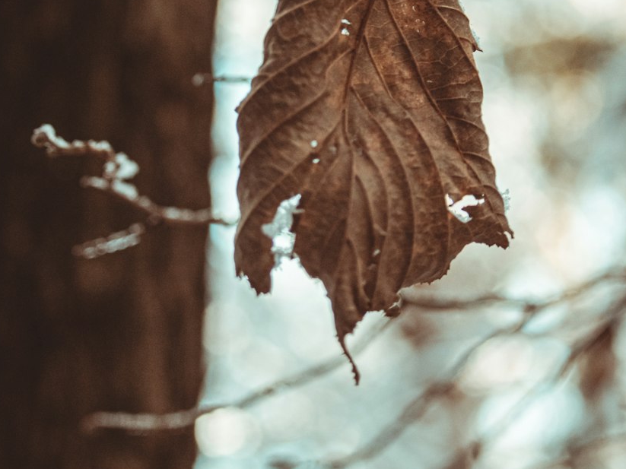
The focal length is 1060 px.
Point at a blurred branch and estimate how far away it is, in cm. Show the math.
Location: (213, 407)
Endpoints: (84, 429), (389, 324)
Size in pixels = √((389 − 84)² + (429 − 324)²) = 323 px
Real size ≈ 8.8 cm
Depth = focal length × real size / size in pixels = 1060 × 8.8 / 323 = 28.9 cm
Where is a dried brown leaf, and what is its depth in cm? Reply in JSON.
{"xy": [368, 127], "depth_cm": 18.8}
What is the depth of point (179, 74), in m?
0.39
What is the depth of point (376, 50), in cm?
18.9
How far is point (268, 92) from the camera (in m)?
0.18
